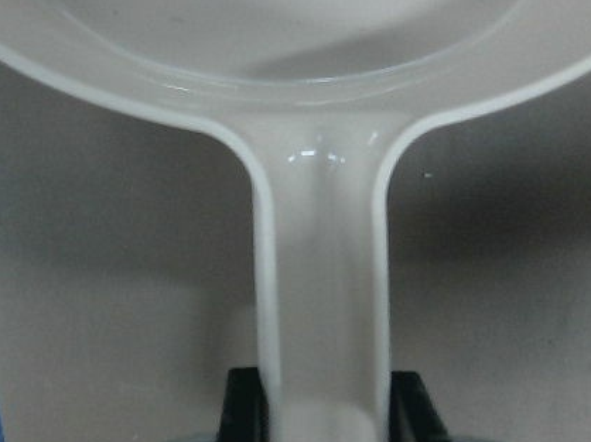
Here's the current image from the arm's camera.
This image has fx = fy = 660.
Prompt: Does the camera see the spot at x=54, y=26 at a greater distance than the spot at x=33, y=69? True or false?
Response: true

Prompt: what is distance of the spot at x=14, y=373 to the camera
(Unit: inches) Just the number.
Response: 8.9

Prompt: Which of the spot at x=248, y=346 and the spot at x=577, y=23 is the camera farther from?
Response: spot at x=248, y=346

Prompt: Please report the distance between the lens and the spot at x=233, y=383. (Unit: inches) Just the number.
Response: 5.6

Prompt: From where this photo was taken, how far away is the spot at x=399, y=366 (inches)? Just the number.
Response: 9.3

